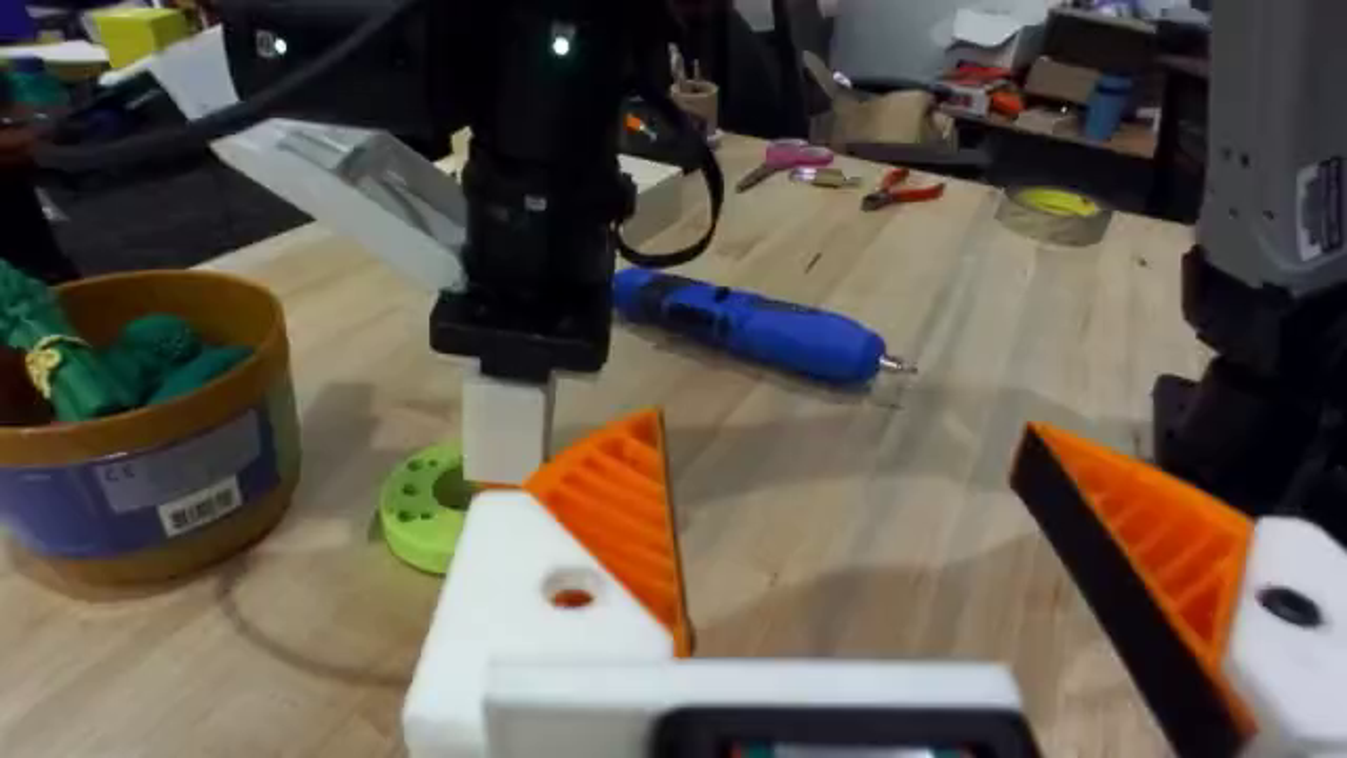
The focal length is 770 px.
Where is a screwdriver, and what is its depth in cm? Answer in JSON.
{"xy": [807, 340], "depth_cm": 50.3}
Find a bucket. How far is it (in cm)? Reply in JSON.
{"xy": [148, 491], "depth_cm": 31.3}
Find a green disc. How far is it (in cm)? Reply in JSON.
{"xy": [428, 493], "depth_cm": 37.9}
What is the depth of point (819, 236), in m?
0.74
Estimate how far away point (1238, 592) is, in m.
0.09
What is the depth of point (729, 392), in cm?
50.8
